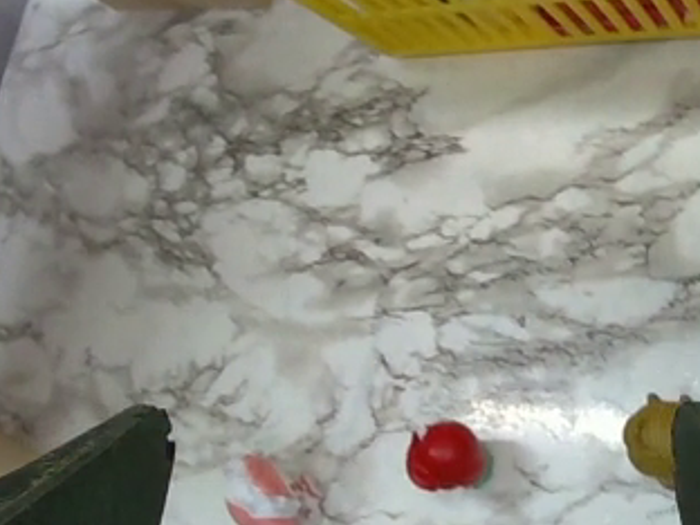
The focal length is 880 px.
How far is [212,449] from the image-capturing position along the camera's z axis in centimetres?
58.5

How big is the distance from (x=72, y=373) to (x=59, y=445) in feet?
0.180

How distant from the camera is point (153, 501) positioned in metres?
0.144

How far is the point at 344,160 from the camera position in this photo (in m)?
0.593

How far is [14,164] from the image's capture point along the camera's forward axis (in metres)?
0.843

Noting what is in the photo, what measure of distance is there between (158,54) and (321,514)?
424mm

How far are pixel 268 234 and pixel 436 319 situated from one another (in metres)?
0.158

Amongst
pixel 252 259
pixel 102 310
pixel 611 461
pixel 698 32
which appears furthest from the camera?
pixel 102 310

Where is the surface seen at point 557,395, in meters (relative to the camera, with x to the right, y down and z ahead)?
(0.108, 0.069, 0.448)

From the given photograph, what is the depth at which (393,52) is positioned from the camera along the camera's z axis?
1.896 ft

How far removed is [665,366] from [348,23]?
10.93 inches

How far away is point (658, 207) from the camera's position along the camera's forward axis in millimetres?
445

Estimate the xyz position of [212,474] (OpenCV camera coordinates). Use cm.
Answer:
(-8.8, 13.8, 58.0)

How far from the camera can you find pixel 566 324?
457 millimetres

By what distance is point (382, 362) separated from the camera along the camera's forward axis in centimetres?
52.3

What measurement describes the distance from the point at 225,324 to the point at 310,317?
7.4 cm

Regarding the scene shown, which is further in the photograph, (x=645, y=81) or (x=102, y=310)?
(x=102, y=310)

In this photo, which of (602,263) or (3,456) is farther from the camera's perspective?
(3,456)

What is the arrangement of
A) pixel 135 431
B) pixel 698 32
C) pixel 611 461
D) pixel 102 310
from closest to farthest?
1. pixel 135 431
2. pixel 611 461
3. pixel 698 32
4. pixel 102 310

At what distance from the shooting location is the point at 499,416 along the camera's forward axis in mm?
465

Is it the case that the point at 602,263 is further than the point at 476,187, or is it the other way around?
the point at 476,187

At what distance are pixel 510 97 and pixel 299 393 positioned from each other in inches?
8.77

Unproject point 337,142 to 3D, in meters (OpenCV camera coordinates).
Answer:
(-0.007, -0.080, 0.601)
